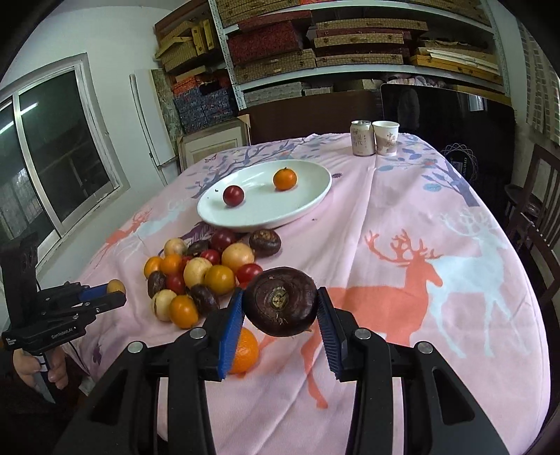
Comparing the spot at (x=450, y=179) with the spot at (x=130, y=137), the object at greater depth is the spot at (x=130, y=137).
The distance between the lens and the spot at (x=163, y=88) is 49 in.
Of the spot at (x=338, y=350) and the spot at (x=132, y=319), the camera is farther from the spot at (x=132, y=319).
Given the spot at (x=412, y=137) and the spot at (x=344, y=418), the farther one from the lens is the spot at (x=412, y=137).
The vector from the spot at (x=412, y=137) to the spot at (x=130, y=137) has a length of 66 in.
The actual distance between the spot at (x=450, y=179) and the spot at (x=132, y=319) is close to 24 in.
